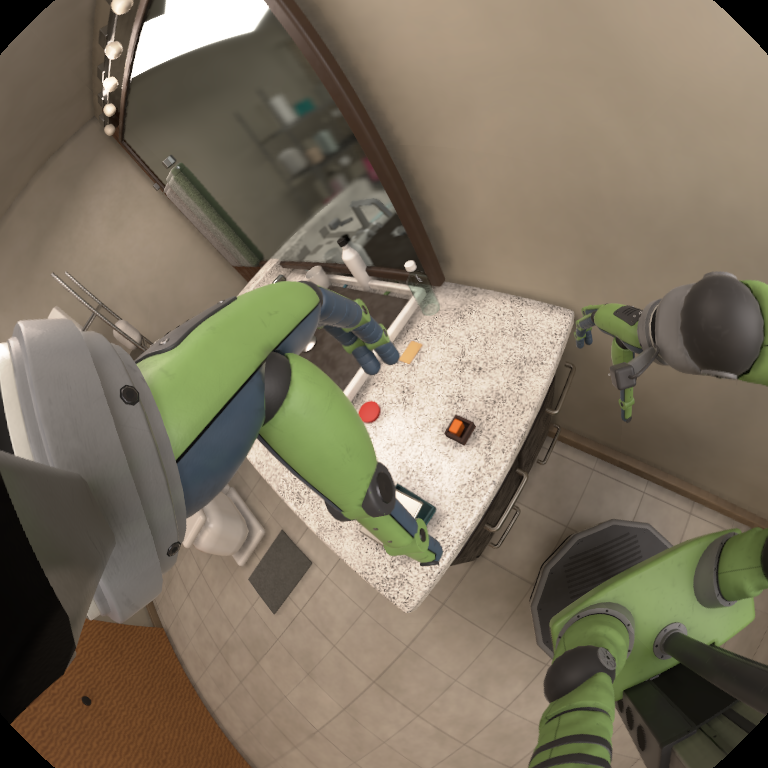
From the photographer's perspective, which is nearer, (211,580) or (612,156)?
(612,156)

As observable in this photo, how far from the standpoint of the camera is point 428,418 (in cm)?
71.1

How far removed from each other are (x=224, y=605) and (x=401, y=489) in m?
2.04

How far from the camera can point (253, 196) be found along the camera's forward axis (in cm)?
94.2

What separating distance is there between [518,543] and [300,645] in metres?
1.35

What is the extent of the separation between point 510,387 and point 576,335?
10.86 inches

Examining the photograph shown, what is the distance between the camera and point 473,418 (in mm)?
661

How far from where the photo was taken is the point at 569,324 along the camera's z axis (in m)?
0.67

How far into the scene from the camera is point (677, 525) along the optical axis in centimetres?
81.9

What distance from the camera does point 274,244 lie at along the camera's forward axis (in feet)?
4.06

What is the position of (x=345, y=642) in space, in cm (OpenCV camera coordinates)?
(-20.4, 137.2, 120.1)

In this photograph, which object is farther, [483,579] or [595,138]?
[483,579]

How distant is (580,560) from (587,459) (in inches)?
21.35

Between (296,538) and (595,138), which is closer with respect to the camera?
(595,138)

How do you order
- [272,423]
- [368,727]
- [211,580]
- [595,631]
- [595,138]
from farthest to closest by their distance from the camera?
[211,580] → [368,727] → [595,631] → [595,138] → [272,423]

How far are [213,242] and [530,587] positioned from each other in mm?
2507

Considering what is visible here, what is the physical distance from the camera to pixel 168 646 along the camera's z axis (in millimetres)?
1451

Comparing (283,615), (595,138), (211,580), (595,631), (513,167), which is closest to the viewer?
(595,138)

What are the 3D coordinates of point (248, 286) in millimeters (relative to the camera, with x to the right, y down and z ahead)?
(-671, -483, 1355)

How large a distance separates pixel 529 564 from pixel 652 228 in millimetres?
1332

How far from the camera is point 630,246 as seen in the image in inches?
16.35

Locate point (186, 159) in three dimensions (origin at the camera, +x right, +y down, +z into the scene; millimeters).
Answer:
(-867, -986, 880)

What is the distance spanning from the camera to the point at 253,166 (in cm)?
76.5
